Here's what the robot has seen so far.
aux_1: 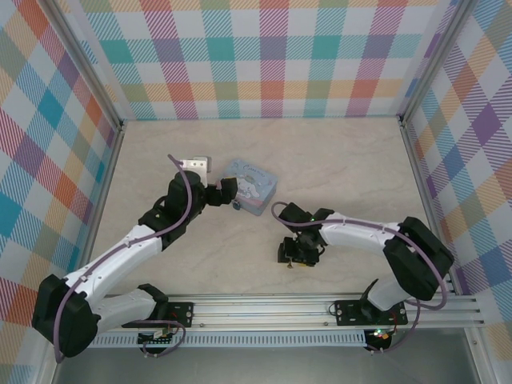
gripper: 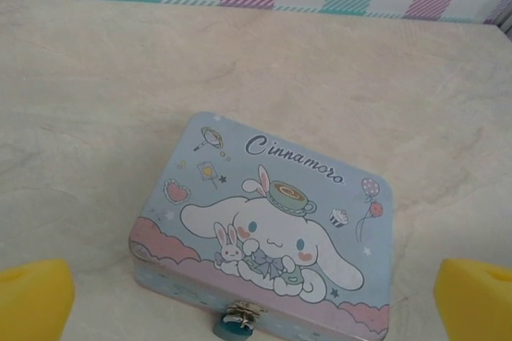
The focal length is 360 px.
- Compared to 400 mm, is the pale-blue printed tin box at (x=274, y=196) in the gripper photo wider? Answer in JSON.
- {"answer": false}
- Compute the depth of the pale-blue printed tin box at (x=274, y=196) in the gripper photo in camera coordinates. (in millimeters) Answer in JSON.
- {"answer_mm": 264}
